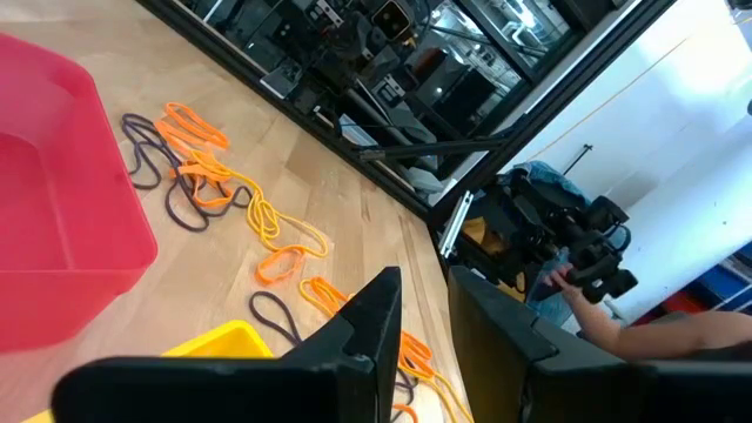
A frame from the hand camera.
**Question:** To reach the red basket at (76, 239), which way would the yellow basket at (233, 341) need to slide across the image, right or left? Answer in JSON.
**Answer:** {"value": "left"}

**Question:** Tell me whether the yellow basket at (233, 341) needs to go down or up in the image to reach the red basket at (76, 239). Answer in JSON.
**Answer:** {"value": "up"}

